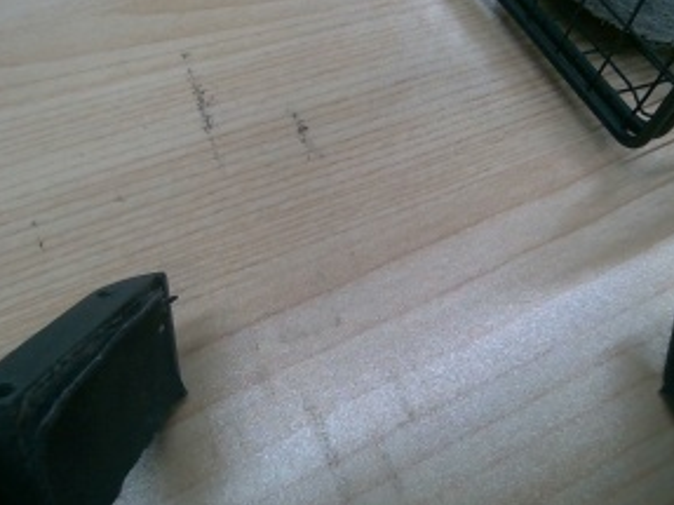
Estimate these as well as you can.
What's the z-distance of the surface at (534,264) from the camera? [centimetres] Number only.
10.7
What's the z-distance of the surface at (165,233) from the camera? [centimetres] Number only.
11.6
What's the z-distance of the surface at (191,482) from the camera? [centimetres] Number only.
9.2
What's the z-distance of the surface at (19,31) from the camera? [centimetres] Number only.
15.1
What's the z-distance of the surface at (353,337) from the camera? [centimetres] Number only.
10.2
